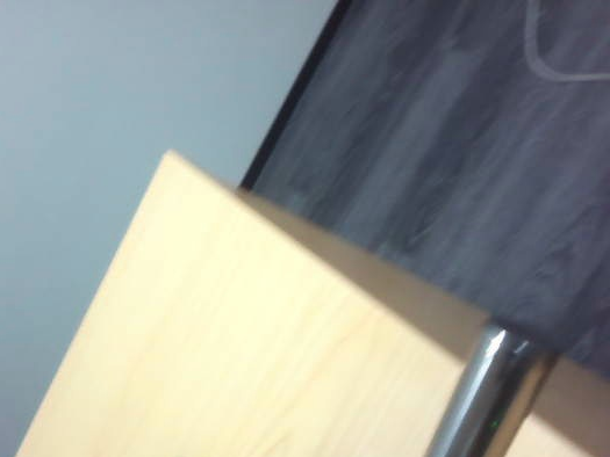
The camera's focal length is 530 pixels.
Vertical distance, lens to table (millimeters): 212
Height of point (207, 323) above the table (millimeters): 0
